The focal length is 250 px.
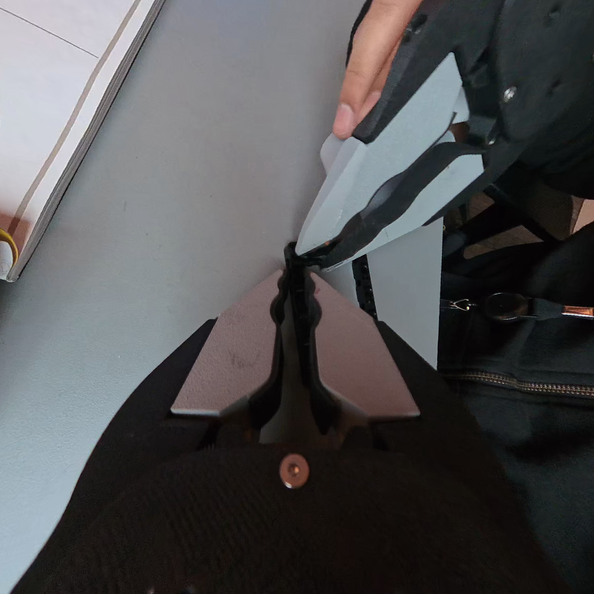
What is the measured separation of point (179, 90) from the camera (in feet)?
0.488

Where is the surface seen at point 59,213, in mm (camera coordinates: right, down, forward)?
(-114, -40, 119)

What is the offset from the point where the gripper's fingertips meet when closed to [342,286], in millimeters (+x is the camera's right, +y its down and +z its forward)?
(31, 8, 17)

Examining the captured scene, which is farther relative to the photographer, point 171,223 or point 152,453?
point 171,223

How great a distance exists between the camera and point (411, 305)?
7.43 inches

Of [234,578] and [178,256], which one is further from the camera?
[178,256]

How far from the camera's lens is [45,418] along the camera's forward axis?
0.349 ft

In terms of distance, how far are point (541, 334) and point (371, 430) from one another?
0.735ft

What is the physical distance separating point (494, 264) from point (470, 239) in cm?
21.9

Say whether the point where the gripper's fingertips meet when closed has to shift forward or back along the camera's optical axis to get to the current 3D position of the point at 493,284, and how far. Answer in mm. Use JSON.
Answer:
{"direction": "forward", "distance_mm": 92}

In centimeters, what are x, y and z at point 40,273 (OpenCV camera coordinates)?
(-11.6, -1.1, 11.3)

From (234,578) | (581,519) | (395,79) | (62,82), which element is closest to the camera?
(234,578)

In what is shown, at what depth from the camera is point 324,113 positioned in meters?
0.185

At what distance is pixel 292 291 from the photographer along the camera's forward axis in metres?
0.152

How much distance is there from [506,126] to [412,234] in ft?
0.290

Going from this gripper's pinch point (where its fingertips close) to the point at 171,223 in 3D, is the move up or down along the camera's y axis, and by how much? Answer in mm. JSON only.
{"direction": "up", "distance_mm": 25}

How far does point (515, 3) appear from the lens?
0.084 meters

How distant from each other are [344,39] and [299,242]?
0.190 metres

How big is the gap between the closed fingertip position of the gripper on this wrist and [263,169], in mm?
71

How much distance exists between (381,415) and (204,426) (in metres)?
0.044

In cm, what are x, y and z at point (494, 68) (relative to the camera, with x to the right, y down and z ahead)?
(7.8, -9.0, 9.8)

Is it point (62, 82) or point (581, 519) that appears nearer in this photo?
point (62, 82)

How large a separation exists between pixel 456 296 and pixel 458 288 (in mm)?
12

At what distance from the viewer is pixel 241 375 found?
7.4 centimetres

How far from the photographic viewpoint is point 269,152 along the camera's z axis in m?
0.164

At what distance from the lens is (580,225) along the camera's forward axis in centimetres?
118.4

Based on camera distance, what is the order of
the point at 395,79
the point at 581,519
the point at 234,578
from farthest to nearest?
the point at 581,519 → the point at 395,79 → the point at 234,578
